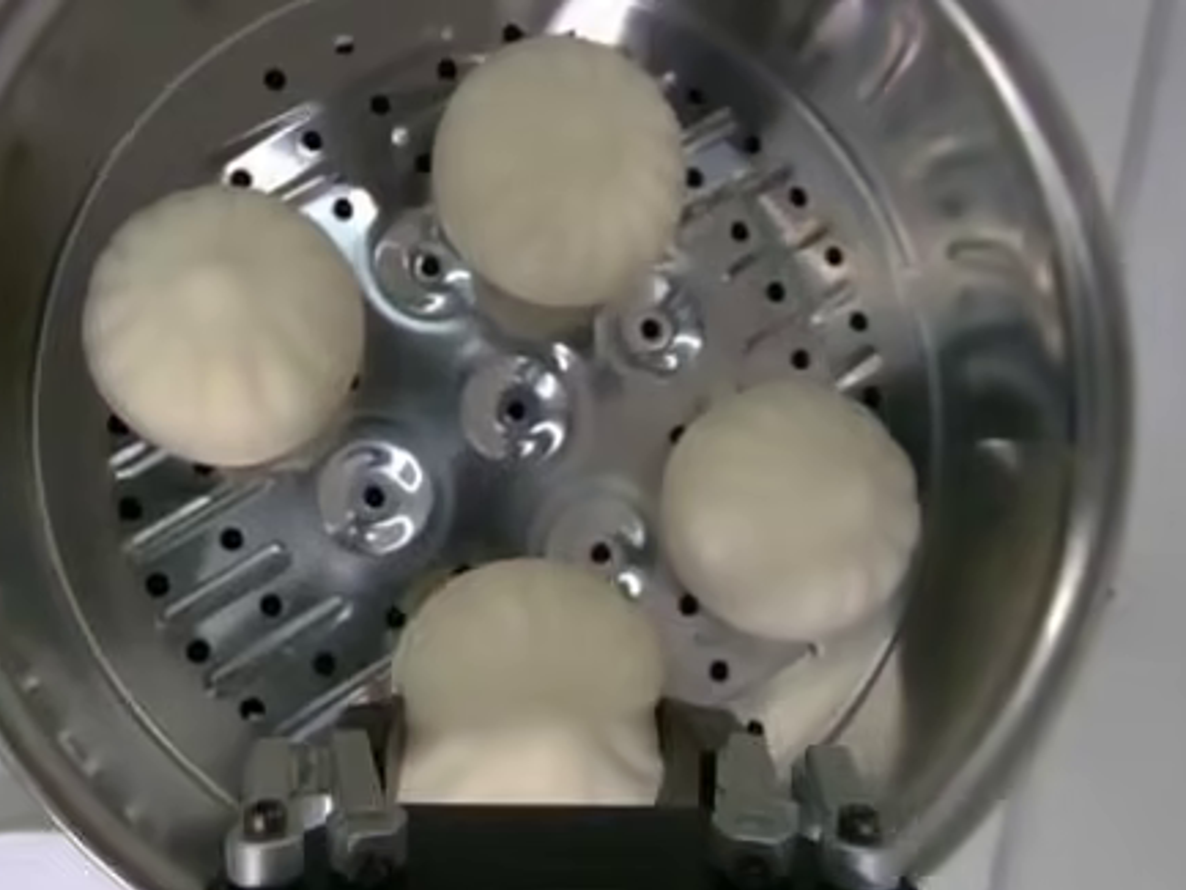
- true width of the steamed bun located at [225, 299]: 73mm
